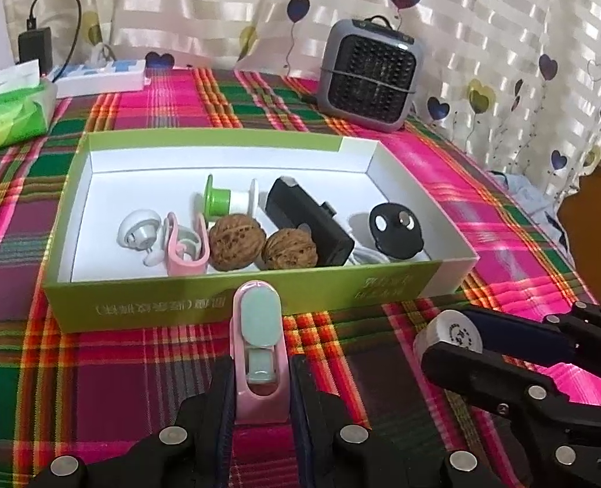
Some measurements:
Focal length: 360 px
Find which of point column 24, row 248 and point column 389, row 26 lies farther from the camera. Probably point column 389, row 26.
Find which of point column 282, row 302 and point column 466, row 318 lies farther from the camera. Probably point column 282, row 302.
Find which of point column 180, row 195 and point column 484, row 174 lies farther from the camera. Probably point column 484, row 174.
I need the actual distance from point column 180, row 195 to point column 484, row 174, not the on-screen one. Close to 407 mm.
